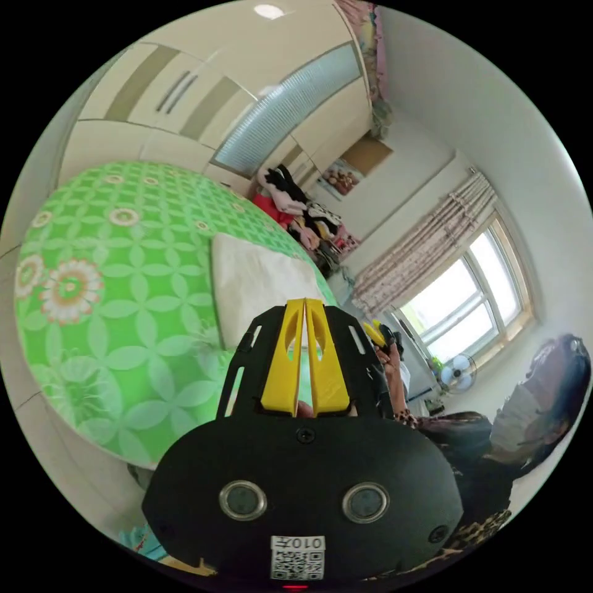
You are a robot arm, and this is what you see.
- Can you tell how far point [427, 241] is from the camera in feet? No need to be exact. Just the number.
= 5
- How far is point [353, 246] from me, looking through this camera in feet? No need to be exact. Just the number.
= 7
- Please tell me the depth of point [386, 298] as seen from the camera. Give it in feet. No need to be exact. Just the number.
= 7
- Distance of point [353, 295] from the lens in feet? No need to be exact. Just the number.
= 7
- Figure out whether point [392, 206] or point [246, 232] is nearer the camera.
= point [246, 232]
